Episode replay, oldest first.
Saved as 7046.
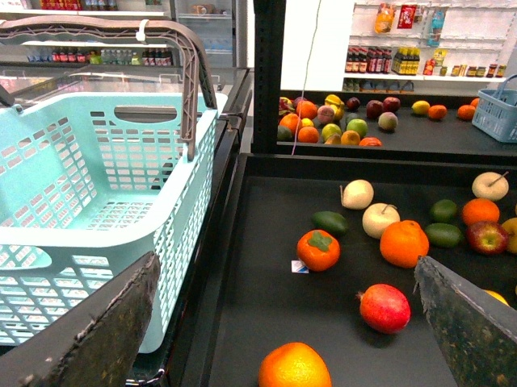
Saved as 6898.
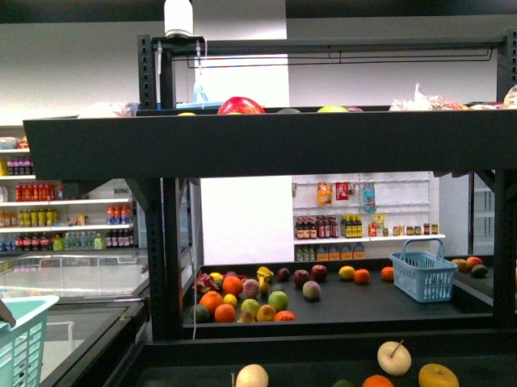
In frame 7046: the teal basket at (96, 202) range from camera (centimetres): 57
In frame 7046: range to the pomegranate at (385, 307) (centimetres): 52
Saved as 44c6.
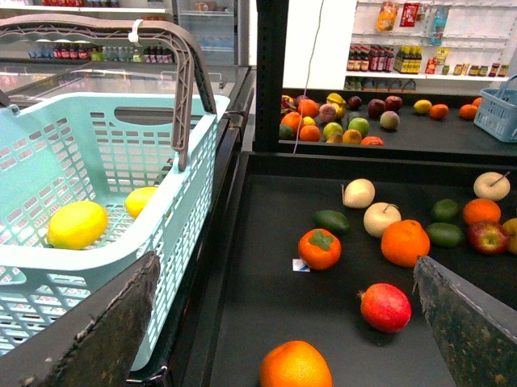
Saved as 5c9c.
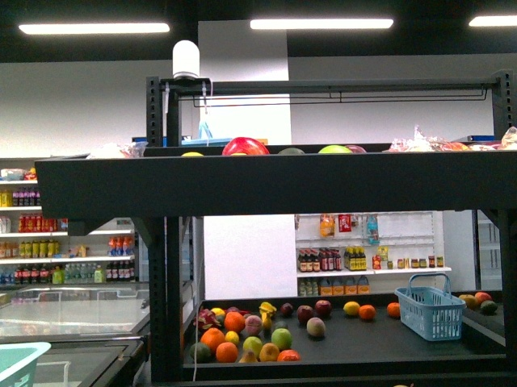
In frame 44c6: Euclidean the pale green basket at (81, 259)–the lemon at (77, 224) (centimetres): 29
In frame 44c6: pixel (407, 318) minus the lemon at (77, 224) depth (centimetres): 7
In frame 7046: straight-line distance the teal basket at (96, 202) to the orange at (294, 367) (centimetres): 43
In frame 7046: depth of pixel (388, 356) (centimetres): 51
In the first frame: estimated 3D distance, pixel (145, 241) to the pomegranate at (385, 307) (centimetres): 44
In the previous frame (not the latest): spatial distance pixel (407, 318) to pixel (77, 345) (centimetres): 56
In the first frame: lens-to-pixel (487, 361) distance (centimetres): 7
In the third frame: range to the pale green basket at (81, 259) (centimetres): 19
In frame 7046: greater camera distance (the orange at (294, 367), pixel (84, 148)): pixel (84, 148)
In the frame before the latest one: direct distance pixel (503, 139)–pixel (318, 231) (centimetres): 117
